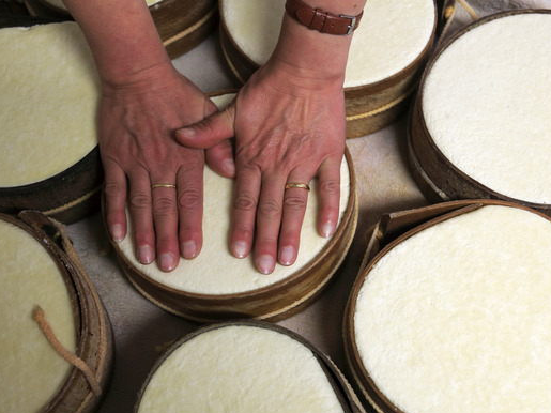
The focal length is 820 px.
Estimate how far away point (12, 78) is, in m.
0.830
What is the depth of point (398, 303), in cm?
71.1
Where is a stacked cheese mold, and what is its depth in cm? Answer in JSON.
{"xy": [483, 327], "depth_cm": 69.8}
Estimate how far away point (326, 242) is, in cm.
74.1
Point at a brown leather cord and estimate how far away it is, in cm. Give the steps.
Pixel: (65, 352)
Edges: (33, 308), (101, 393)
Apparent span = √((101 − 33)² + (393 − 308)²) = 109 px
Real span ≈ 9.2 cm
Distance from the camera = focal length × real span ÷ apparent span = 820 × 9.2 ÷ 109 = 69.2 cm
